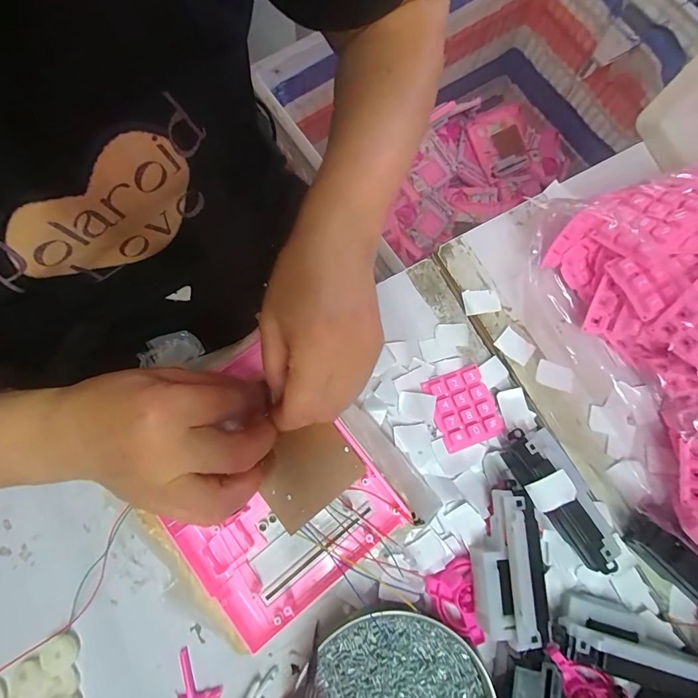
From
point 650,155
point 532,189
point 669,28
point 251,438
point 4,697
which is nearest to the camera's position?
point 251,438

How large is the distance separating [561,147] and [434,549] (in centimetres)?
125.7

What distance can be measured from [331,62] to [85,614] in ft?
3.051

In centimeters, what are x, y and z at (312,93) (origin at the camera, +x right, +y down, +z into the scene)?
(-7.7, -54.3, 81.1)

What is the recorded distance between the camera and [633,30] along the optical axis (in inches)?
32.68

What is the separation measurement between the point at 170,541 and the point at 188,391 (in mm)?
114

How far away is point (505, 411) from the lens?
310 millimetres

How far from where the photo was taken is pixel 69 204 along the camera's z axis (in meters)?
0.188

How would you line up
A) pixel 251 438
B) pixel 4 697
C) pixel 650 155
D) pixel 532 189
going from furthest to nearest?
pixel 532 189 → pixel 650 155 → pixel 4 697 → pixel 251 438

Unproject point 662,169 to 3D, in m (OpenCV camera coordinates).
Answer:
(0.300, -0.172, 0.364)

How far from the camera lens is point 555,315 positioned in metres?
0.322

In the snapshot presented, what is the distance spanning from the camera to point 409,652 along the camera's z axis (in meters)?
0.273

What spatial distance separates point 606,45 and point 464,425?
3.606 feet

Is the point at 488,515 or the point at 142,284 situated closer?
the point at 488,515

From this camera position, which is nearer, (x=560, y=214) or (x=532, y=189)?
(x=560, y=214)

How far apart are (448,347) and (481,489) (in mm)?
116

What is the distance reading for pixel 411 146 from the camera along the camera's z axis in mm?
278

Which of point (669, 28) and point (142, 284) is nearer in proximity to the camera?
point (142, 284)

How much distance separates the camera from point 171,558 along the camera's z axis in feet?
0.834

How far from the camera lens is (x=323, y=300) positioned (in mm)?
209

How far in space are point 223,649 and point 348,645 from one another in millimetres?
91

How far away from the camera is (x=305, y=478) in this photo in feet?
0.882

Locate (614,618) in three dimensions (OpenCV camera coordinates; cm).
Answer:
(19.2, 19.4, 27.5)
